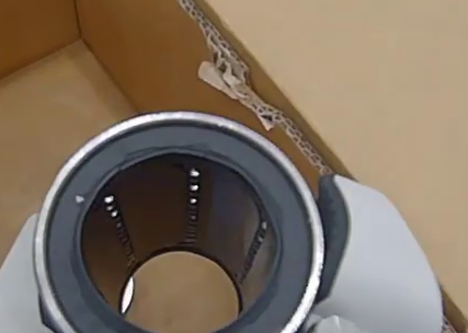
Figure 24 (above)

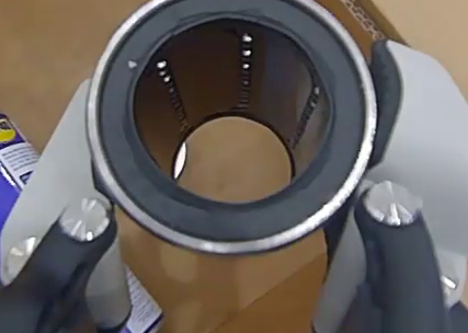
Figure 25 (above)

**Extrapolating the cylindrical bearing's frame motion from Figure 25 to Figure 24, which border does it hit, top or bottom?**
bottom

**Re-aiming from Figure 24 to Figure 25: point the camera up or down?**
down

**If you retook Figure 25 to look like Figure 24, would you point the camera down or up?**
up

